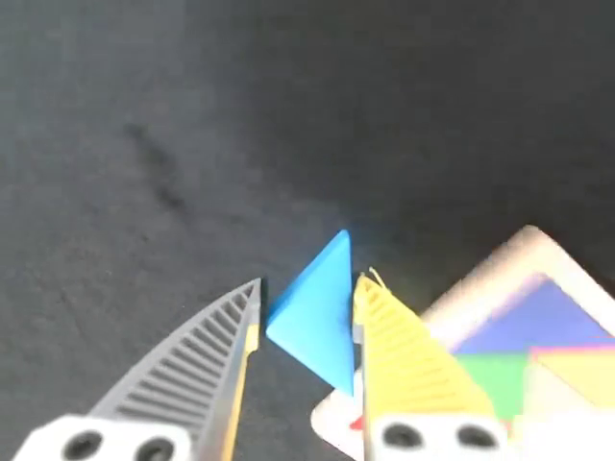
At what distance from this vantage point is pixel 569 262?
14.8 centimetres

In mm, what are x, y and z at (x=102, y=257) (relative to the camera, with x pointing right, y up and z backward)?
(-72, -12, -162)

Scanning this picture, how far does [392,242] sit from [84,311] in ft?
0.398

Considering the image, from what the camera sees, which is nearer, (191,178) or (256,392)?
(191,178)

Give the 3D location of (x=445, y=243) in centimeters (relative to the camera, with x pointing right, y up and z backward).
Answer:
(5.2, -0.6, -15.3)

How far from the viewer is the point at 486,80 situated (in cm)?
13.1

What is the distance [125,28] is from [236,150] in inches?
1.89

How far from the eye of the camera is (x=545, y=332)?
15.9cm

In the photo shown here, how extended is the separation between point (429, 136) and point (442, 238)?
0.119 ft

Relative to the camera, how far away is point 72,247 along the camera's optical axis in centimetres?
16.1

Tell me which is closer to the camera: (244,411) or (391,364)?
(391,364)

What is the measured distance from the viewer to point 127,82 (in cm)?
13.7

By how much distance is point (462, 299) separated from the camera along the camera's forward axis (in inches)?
6.25

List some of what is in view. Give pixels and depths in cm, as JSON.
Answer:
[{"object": "blue triangle", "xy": [315, 323], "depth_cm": 12.8}, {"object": "wooden tray", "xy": [501, 266], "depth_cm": 15.2}]

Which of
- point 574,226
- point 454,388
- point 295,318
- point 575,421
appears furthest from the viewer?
point 575,421

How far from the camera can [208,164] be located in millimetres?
146

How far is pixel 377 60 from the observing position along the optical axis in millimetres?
131

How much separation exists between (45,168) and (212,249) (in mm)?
62
